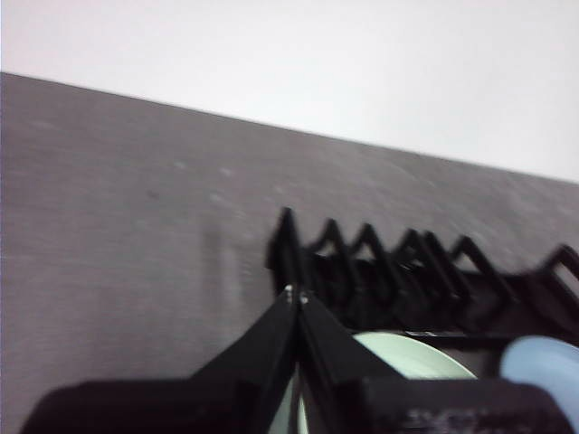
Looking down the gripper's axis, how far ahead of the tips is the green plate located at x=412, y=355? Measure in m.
0.214 metres
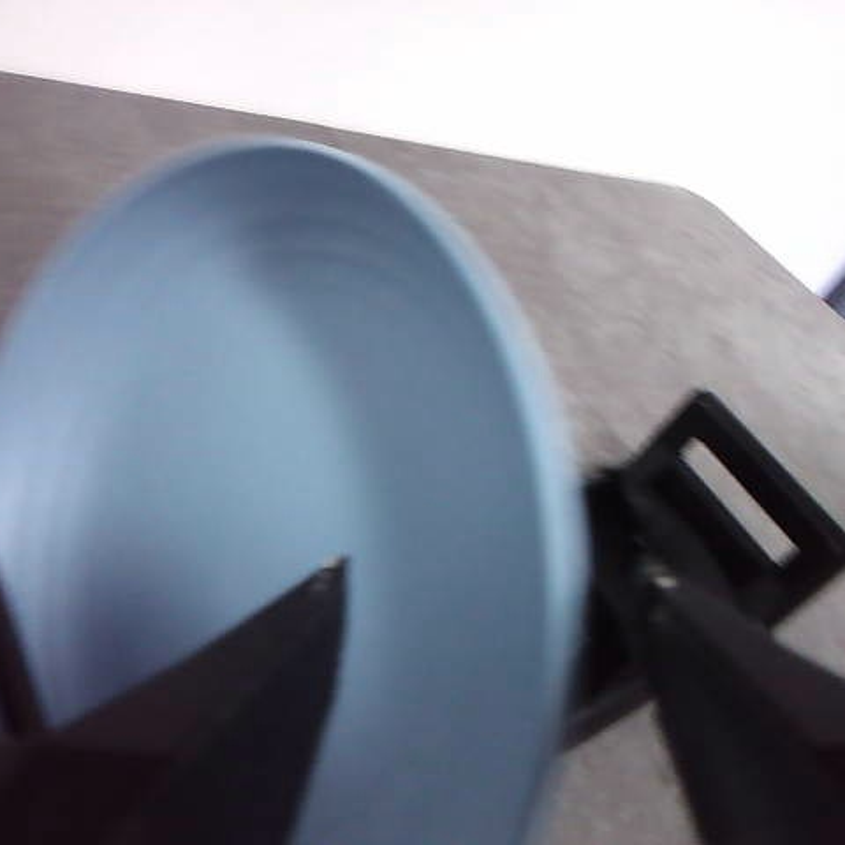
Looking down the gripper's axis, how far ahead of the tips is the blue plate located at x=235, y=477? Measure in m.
0.079 metres
